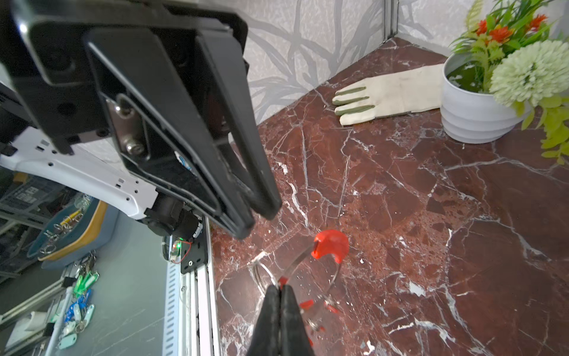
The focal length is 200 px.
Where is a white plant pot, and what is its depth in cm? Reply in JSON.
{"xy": [474, 113], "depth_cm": 30.5}
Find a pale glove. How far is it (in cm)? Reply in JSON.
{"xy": [385, 92], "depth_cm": 49.1}
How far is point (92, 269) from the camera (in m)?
0.62
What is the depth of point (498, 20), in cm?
27.2
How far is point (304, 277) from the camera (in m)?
0.36
